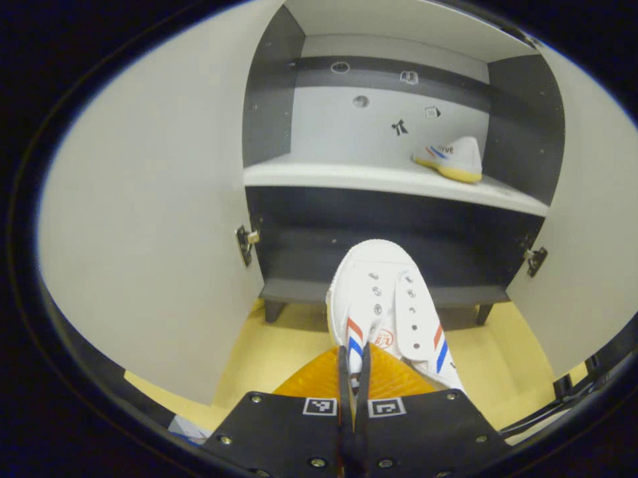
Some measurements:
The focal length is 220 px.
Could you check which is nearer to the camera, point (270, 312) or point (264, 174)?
point (264, 174)

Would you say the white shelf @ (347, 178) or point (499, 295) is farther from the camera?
point (499, 295)

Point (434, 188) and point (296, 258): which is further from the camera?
point (296, 258)

